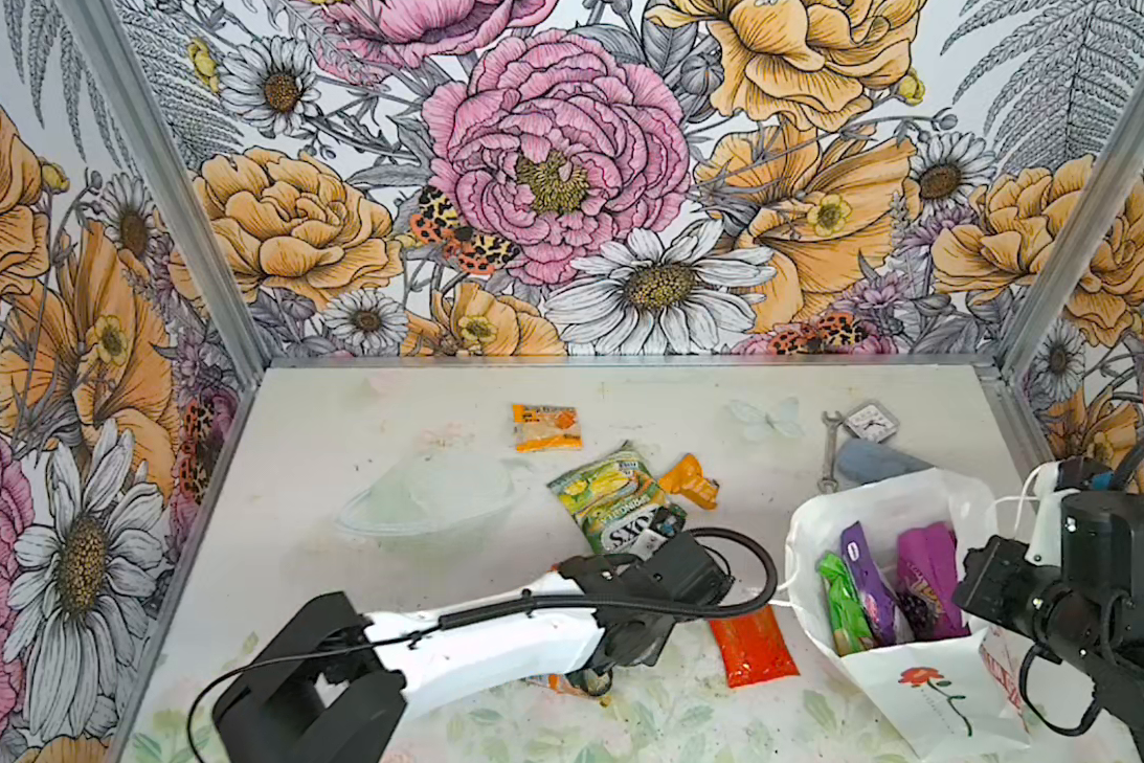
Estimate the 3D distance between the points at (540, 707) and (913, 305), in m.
0.802
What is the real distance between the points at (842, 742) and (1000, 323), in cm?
72.6
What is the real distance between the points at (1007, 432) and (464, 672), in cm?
96.3
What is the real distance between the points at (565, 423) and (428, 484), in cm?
20.8
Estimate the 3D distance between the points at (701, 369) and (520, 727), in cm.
61.4
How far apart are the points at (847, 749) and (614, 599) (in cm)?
42.2
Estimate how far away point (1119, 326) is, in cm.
103.8
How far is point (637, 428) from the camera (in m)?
1.155
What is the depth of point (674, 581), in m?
0.670
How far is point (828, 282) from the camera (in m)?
1.169
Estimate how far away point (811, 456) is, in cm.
112.5
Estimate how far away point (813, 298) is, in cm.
119.5
